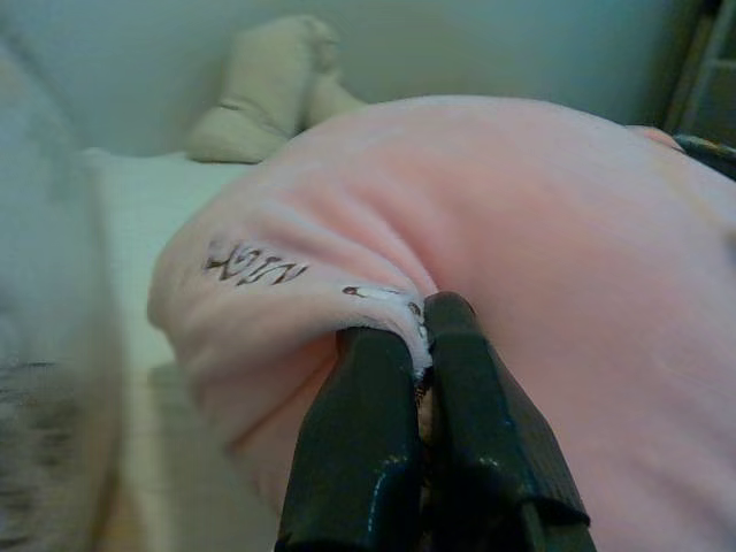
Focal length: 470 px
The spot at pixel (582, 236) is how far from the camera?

11.1 centimetres

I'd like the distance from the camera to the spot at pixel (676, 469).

8.5 centimetres

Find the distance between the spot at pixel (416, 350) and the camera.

7.4 centimetres

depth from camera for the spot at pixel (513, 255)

11.2 centimetres

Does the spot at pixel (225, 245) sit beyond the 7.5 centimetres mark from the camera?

Yes

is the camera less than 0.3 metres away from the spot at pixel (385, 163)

Yes

